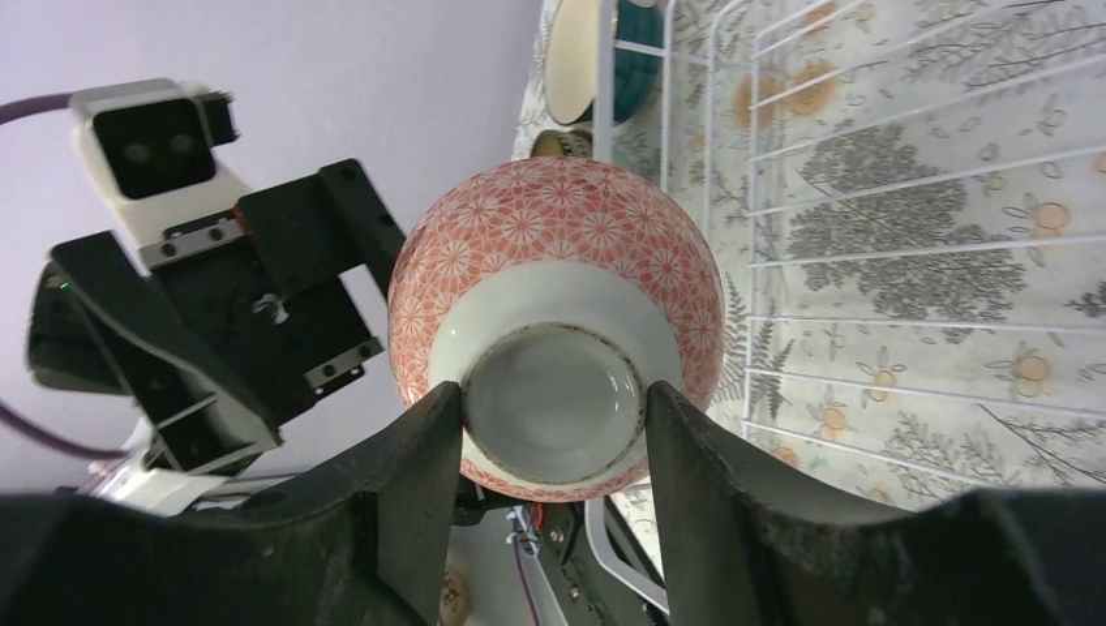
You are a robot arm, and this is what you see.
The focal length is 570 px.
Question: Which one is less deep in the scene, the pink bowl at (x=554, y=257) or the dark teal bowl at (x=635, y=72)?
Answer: pink bowl

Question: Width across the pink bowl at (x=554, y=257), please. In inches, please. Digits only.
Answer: 3.8

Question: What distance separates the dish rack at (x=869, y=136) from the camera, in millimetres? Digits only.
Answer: 283

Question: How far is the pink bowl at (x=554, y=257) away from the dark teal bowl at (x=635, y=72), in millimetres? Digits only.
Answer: 308

